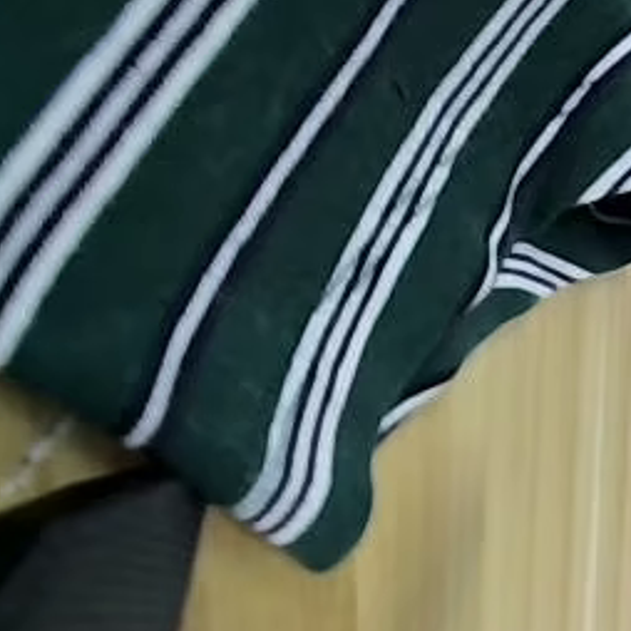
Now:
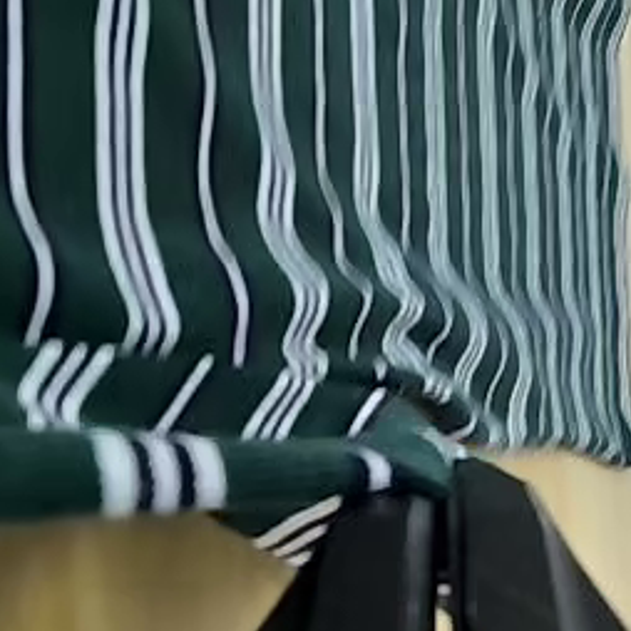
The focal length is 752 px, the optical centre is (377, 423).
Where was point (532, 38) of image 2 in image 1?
out of view
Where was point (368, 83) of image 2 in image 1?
out of view
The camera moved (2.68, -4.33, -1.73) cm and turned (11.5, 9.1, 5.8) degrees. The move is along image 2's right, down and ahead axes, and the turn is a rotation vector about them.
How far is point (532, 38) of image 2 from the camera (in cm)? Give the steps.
Match in image 1: out of view, so can't triangulate
Estimated depth ≈ 28.5 cm
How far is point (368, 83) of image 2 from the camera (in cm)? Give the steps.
Match in image 1: out of view, so can't triangulate
Estimated depth ≈ 19.6 cm
